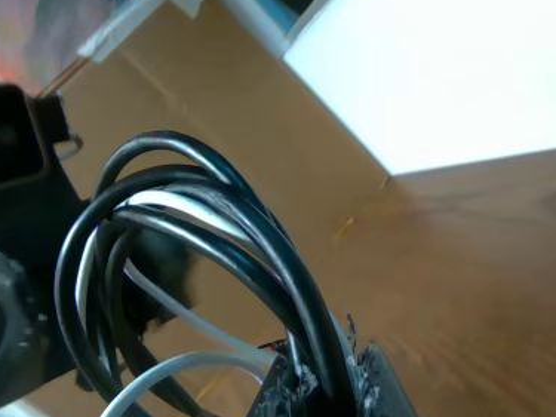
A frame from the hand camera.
- Under 60 centimetres from the camera, the surface at [546, 364]?
= yes
- Say the depth of the surface at [46, 156]. (Unit: cm) Number only.
= 22.3
- Need the closer of the surface at [92, 411] and the surface at [522, 14] to the camera.
= surface at [522, 14]
- Can you tell how far the surface at [300, 205] is from the camera, in cm? Number only.
= 101.3
